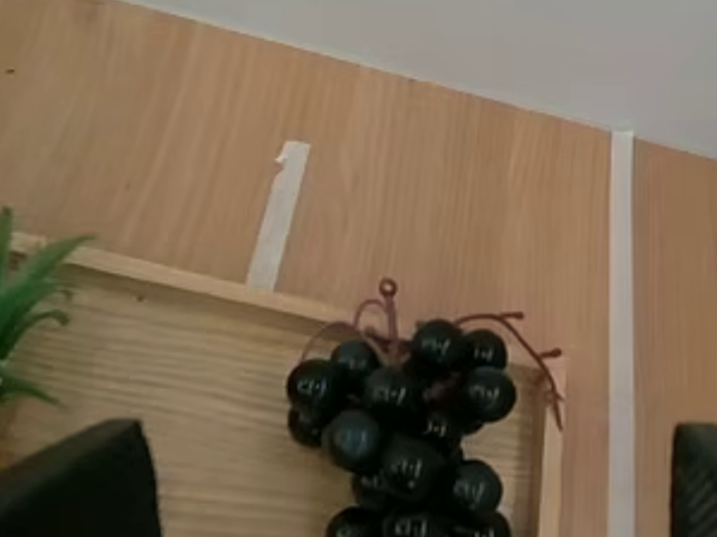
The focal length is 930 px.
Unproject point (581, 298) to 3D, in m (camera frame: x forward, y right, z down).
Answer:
(0.434, 0.106, 0.014)

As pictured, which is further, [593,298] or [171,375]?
[593,298]

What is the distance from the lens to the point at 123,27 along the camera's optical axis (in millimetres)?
467

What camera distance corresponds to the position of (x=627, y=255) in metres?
0.45

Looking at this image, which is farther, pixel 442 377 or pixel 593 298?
pixel 593 298

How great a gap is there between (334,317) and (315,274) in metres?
0.04

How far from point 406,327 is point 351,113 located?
0.12 m

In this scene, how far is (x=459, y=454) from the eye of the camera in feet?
1.15

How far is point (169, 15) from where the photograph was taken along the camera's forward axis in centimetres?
47.5

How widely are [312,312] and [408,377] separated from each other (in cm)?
6.0

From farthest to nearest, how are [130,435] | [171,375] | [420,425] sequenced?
1. [171,375]
2. [420,425]
3. [130,435]

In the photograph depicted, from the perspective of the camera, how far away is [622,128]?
0.49m

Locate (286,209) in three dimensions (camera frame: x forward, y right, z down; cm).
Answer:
(43.1, -3.1, -2.7)

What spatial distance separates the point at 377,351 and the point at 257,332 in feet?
0.19

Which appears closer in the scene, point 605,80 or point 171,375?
point 171,375

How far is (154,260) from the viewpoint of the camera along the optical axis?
409 millimetres

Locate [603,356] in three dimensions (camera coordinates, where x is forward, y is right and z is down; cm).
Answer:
(42.1, 11.3, 4.1)

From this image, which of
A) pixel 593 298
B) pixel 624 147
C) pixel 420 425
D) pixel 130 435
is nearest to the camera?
pixel 130 435

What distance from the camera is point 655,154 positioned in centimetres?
48.7

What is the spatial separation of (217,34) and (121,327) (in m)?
0.17

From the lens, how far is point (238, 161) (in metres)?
0.44

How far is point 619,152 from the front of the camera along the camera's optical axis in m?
0.48

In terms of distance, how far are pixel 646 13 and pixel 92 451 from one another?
37.7 centimetres
